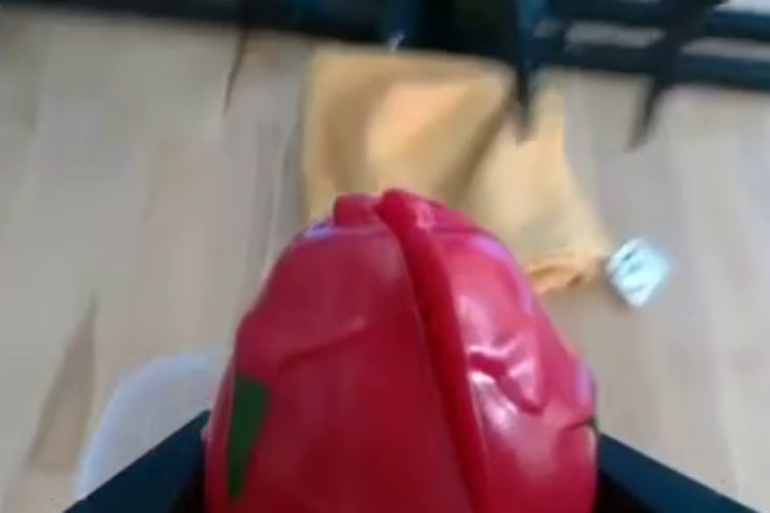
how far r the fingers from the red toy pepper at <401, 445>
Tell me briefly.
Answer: 3.8cm away.
